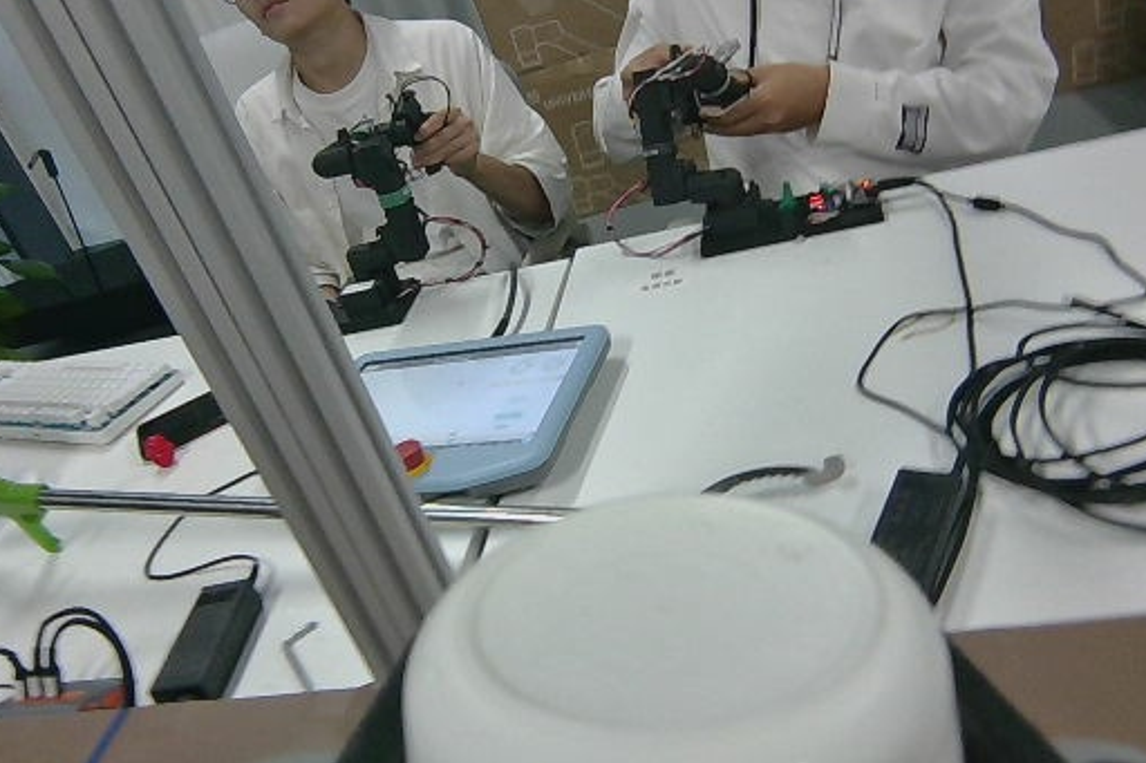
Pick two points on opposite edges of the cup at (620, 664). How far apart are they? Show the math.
Real size ≈ 6.5 cm
Edges: (408, 664), (950, 664)
Apparent size = 950 − 408 = 542 px
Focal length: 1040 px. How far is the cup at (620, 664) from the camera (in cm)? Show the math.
Depth = focal length × real size ÷ apparent size = 1040 × 6.5 ÷ 542 = 12.5 cm
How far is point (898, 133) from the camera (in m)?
1.282
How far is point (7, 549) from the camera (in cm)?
103.6
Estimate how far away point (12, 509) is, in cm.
94.5
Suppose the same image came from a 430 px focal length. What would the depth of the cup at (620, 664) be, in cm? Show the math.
Depth = focal length × real size ÷ apparent size = 430 × 6.5 ÷ 542 = 5.2 cm
